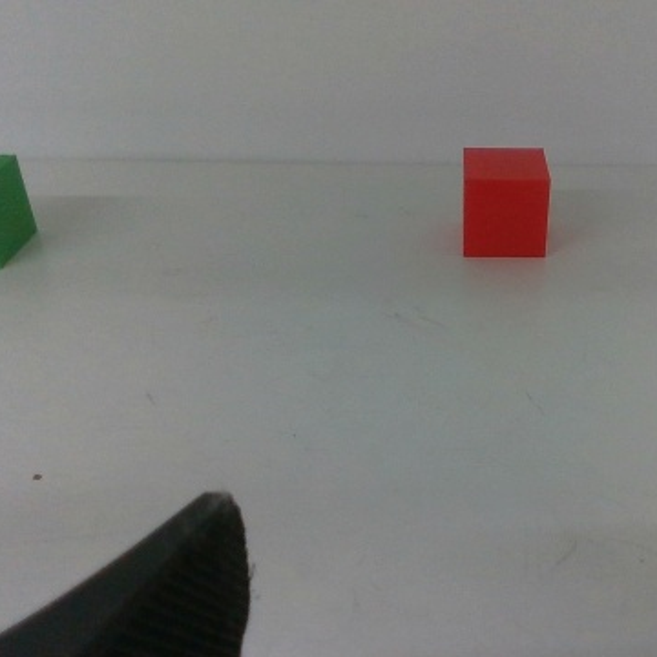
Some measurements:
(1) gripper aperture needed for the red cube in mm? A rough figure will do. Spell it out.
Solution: forty-nine millimetres
